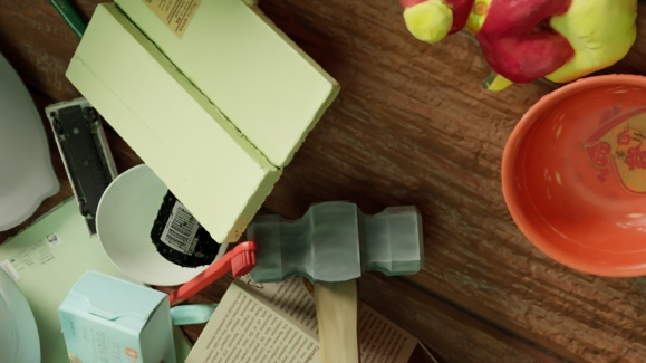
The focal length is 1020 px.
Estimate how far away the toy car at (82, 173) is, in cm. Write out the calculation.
Edge pixels: (52, 104), (96, 234)
Real size across the view ~ 10.7 cm
Size in pixels = sqrt((96 - 52)**2 + (234 - 104)**2) = 137 px
Depth = focal length * real size / size in pixels = 1020 * 10.7 / 137 = 79.7 cm
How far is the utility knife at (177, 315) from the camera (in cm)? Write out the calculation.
Edge pixels: (93, 312), (217, 306)
Real size across the view ~ 10.5 cm
Size in pixels = sqrt((217 - 93)**2 + (312 - 306)**2) = 124 px
Depth = focal length * real size / size in pixels = 1020 * 10.5 / 124 = 86.4 cm
